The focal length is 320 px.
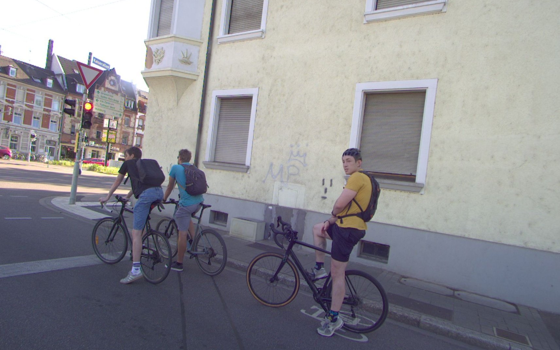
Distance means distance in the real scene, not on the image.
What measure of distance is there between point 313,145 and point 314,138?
0.16 meters

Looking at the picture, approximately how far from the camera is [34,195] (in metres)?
10.9

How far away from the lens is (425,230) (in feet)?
20.0

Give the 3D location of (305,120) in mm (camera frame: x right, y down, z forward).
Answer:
(573, -1207, 7471)

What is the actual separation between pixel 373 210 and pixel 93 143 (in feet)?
207

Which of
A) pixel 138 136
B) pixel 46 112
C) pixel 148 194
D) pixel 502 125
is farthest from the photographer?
pixel 138 136

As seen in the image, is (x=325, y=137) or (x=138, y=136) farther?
(x=138, y=136)

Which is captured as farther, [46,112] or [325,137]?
[46,112]

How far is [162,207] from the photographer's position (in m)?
4.36

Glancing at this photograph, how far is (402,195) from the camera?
6340 mm

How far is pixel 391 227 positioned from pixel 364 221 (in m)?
3.07

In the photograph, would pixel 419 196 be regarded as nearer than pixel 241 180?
Yes

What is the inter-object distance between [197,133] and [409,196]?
575cm

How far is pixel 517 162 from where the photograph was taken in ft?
18.1

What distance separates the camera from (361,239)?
339 centimetres

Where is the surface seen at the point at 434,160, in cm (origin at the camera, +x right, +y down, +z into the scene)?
(286, -26, 613)

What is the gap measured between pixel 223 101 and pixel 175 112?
1.72 m

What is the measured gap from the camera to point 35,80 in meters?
51.0

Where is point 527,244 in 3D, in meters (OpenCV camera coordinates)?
(4.01, 1.09, 5.37)

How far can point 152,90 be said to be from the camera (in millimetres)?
10165

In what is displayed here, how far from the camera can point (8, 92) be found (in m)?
46.8

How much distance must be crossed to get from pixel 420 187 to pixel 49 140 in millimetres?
61545

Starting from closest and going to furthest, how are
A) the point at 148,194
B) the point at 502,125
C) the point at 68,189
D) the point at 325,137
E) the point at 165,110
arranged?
the point at 148,194
the point at 502,125
the point at 325,137
the point at 165,110
the point at 68,189
